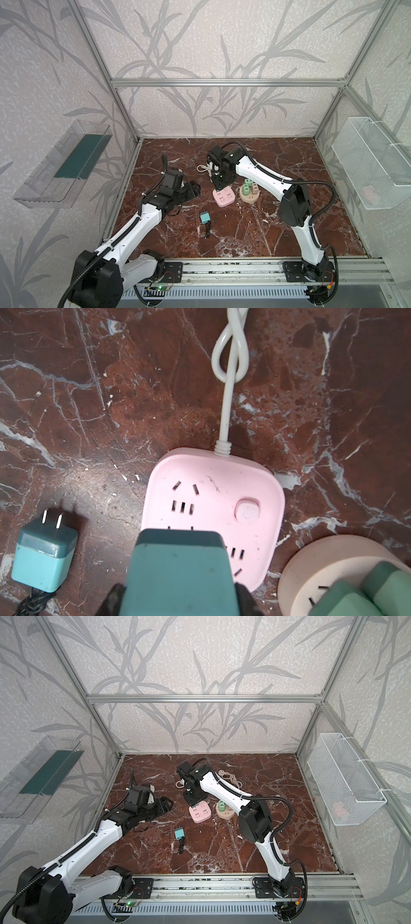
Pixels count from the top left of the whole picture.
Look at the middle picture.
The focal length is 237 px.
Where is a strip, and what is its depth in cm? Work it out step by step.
Pixel: (211, 495)
Edge pixels: (153, 469), (277, 540)
Size in pixels = √((277 - 153)² + (540 - 469)²) = 143 px
Physical size ≈ 10.1 cm
Distance from the camera = focal length × physical size / size in pixels = 237 × 10.1 / 143 = 16.7 cm
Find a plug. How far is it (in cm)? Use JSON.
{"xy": [177, 575], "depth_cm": 8.8}
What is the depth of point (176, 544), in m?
0.101
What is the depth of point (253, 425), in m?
0.183
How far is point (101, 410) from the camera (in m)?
0.191
